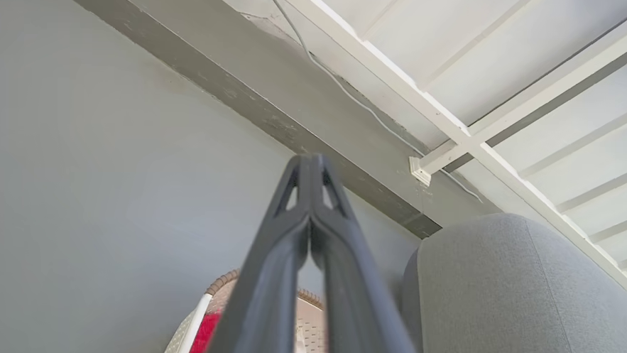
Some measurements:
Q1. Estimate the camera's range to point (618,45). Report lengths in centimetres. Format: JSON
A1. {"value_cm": 68.7}

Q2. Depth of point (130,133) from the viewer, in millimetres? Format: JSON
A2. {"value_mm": 560}

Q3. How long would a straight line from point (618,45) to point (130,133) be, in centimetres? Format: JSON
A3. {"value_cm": 95.9}

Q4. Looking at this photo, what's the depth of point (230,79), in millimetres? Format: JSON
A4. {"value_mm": 698}

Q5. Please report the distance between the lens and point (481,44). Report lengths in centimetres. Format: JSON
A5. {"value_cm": 72.9}

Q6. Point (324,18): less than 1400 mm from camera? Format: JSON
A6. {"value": true}

